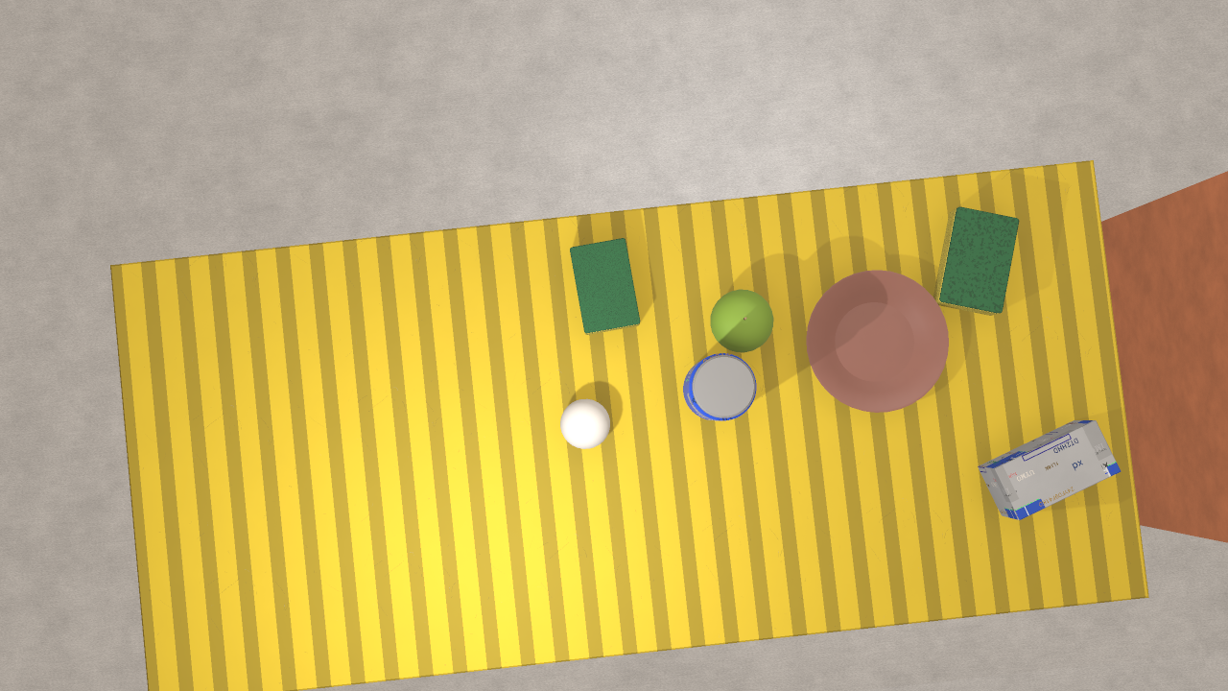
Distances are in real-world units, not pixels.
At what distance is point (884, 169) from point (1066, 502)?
1035 millimetres

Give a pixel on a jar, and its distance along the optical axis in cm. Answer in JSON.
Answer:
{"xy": [720, 387], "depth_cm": 144.2}

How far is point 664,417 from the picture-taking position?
5.195 ft

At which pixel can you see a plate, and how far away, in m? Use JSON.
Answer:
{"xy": [877, 341], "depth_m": 1.585}

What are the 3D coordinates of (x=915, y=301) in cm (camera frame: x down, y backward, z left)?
(-5.0, -157.7, -34.7)

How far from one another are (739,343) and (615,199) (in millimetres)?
994

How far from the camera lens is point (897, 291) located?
1.58m

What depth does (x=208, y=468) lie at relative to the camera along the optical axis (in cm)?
157.9

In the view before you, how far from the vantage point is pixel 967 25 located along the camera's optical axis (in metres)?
2.50

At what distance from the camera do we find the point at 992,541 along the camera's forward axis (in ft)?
5.17

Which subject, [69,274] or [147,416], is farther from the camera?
[69,274]

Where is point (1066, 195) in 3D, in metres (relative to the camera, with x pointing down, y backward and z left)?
(-0.175, -1.599, -0.527)

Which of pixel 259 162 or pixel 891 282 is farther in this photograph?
pixel 259 162

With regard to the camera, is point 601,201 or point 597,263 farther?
point 601,201

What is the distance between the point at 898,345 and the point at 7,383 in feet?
5.47

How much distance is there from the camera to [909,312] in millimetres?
1583

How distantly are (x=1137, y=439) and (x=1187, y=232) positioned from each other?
0.43 meters

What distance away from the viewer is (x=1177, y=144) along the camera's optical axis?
98.02 inches

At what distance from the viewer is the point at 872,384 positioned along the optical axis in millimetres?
1581
